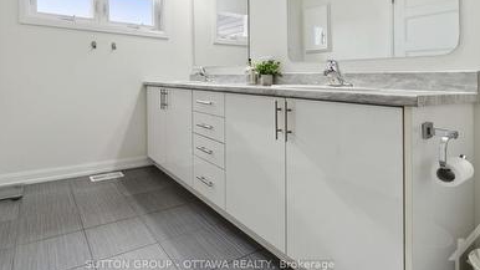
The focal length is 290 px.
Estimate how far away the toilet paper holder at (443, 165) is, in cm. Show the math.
Edge pixels: (446, 128), (442, 181)
Physical size ≈ 16.6 cm
Size in the image = sqrt((446 - 442)^2 + (181 - 128)^2) = 53 px
Depth = focal length * physical size / size in the image = 290 * 16.6 / 53 = 90.8 cm
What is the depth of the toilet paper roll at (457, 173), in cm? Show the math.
Edge pixels: (434, 171), (474, 171)
Physical size ≈ 12.5 cm
Size in the image = 474 - 434 = 40 px
Depth = focal length * physical size / size in the image = 290 * 12.5 / 40 = 90.6 cm
